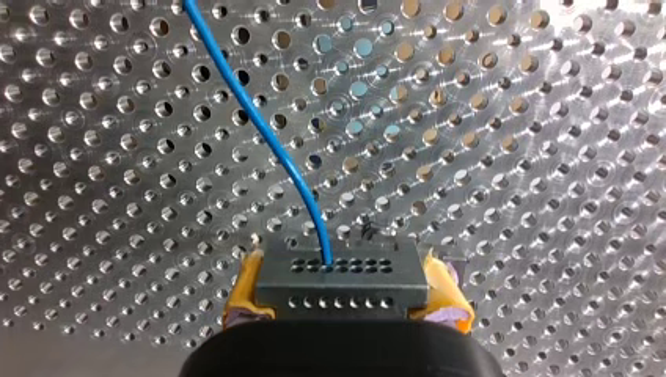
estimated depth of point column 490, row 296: 28.2 cm
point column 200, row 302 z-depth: 29.5 cm
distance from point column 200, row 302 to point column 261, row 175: 9.3 cm
